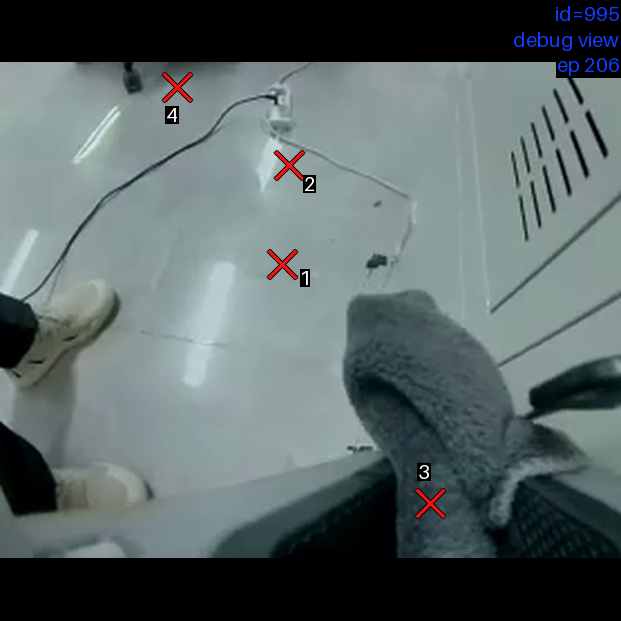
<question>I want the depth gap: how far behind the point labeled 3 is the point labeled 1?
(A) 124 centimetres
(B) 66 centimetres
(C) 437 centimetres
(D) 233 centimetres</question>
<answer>B</answer>
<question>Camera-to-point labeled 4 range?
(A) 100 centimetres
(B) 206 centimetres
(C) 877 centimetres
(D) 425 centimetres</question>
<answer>A</answer>
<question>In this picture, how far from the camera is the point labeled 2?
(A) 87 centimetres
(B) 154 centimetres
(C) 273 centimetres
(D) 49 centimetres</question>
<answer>A</answer>
